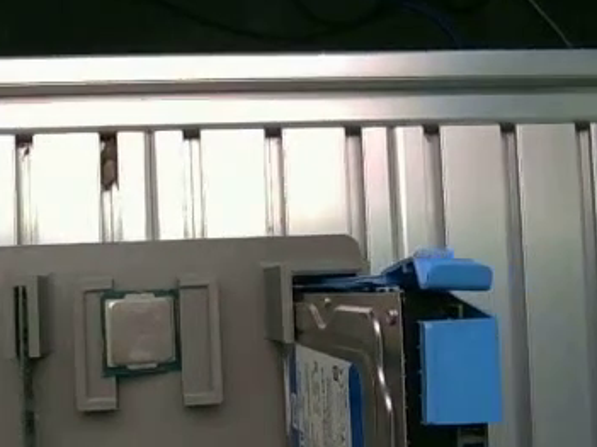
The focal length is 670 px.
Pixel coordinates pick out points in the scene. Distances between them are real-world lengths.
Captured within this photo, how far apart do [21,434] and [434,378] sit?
7.30 inches

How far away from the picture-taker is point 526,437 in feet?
1.117

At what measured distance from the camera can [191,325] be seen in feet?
0.978

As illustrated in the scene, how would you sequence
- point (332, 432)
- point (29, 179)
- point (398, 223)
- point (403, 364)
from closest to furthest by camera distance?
point (403, 364) → point (332, 432) → point (29, 179) → point (398, 223)

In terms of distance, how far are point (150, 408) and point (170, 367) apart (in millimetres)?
21

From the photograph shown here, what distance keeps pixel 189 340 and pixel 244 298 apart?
0.033 metres

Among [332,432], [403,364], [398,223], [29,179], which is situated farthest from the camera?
[398,223]

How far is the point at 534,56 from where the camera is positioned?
359 mm

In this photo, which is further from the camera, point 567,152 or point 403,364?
point 567,152

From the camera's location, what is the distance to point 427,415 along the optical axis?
166 millimetres

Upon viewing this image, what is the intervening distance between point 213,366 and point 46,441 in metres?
0.083

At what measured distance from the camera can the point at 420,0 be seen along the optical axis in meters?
1.240

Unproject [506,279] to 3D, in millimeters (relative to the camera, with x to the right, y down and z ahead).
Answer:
(101, 28, 347)

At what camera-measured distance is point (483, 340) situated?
17.2cm

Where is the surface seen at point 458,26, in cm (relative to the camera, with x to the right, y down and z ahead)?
(27.6, -34.5, 125.0)

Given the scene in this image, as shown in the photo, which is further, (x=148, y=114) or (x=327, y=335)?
(x=148, y=114)

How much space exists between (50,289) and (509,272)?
223 mm

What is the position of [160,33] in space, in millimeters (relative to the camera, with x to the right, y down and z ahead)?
(-235, -323, 1145)

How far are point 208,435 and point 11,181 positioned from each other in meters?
0.151

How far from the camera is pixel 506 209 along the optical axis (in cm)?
35.1

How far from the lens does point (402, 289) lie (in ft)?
0.592

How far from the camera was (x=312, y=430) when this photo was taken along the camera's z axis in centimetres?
25.8

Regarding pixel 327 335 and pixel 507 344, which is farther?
pixel 507 344
